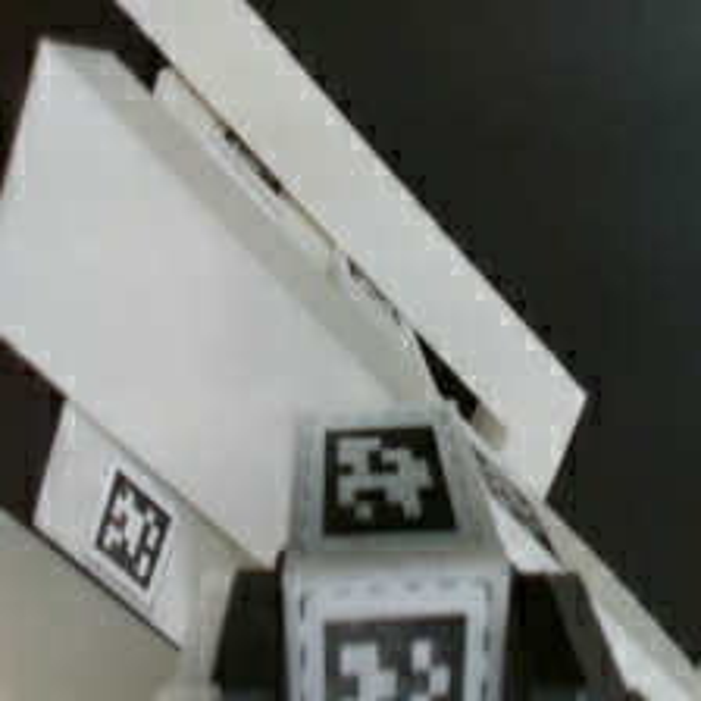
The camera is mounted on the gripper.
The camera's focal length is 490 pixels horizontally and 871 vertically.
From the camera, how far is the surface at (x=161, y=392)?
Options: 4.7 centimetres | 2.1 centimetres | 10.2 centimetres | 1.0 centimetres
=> 10.2 centimetres
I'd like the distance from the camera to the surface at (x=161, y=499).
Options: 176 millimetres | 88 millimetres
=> 176 millimetres
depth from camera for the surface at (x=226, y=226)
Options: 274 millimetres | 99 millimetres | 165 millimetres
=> 99 millimetres
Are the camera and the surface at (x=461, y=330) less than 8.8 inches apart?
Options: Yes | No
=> Yes
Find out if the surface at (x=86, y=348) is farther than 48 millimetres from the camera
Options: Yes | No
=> Yes
